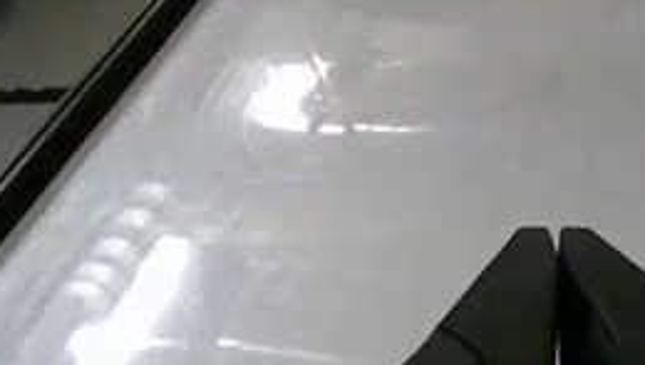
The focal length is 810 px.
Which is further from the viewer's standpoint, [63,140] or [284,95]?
[63,140]

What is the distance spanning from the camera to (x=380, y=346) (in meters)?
0.31

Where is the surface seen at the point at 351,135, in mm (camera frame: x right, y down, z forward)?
(15, -24, 402)

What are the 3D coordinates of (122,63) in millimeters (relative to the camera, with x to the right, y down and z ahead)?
(-127, -79, 558)

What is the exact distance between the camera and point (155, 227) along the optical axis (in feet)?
1.42

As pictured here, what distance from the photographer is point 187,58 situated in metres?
0.54

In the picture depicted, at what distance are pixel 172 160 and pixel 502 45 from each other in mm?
193

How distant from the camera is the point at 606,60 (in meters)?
0.34

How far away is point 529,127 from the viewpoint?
34.1 cm

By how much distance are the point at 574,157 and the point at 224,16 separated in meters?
0.31

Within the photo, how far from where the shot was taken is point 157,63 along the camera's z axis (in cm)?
55.8

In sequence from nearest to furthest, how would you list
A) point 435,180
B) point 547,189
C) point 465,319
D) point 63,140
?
1. point 465,319
2. point 547,189
3. point 435,180
4. point 63,140

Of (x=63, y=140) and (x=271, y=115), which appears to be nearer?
(x=271, y=115)

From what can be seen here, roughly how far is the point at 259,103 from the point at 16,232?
15.6 cm

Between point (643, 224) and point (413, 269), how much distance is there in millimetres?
93

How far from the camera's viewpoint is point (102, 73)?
550 millimetres

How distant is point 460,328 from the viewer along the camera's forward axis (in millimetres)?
75

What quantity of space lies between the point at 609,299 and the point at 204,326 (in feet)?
0.98

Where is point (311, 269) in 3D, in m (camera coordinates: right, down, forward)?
(-0.003, 0.036, 0.352)

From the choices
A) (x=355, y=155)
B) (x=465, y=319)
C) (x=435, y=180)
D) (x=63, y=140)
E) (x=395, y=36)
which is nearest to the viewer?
(x=465, y=319)

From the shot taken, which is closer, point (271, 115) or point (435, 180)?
point (435, 180)

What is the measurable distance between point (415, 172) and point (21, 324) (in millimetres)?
211

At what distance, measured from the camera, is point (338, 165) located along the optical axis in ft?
1.28
